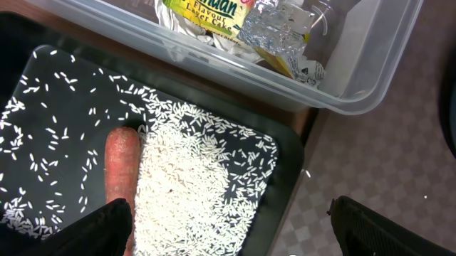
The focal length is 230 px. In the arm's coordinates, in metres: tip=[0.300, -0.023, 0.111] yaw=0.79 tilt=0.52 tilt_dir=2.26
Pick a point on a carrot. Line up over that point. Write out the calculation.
Carrot: pixel (122, 141)
Spot straight below the gripper: (221, 172)
Offset right in the image: about -0.081 m
Offset up in the image: about 0.028 m
Image right, in the arm's axes = (cos(yaw), sin(yaw)) = (cos(0.79), sin(0.79)) = (0.704, 0.710)
Image up, in the arm's axes = (-sin(yaw), cos(yaw)) = (-0.710, 0.704)
Move = offset right * image right + offset up * image up = -0.081 * (0.704, 0.710) + 0.028 * (-0.710, 0.704) = (-0.077, -0.038) m
Goal = tip + move = (0.300, -0.023) + (-0.077, -0.038) = (0.223, -0.061) m
Distance to move = sqrt((-0.077)^2 + (-0.038)^2) = 0.086 m
Already lined up (within 0.02 m)? 0.086 >= 0.02, so no
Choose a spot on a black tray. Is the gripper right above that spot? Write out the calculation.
Black tray: pixel (24, 35)
Spot straight below the gripper: (221, 172)
Offset right in the image: about -0.178 m
Offset up in the image: about 0.122 m
Image right, in the arm's axes = (cos(yaw), sin(yaw)) = (cos(0.79), sin(0.79)) = (0.704, 0.710)
Image up, in the arm's axes = (-sin(yaw), cos(yaw)) = (-0.710, 0.704)
Move = offset right * image right + offset up * image up = -0.178 * (0.704, 0.710) + 0.122 * (-0.710, 0.704) = (-0.212, -0.040) m
Goal = tip + move = (0.300, -0.023) + (-0.212, -0.040) = (0.088, -0.063) m
Distance to move = sqrt((-0.212)^2 + (-0.040)^2) = 0.216 m
Lined up (within 0.02 m)? 0.216 >= 0.02, so no
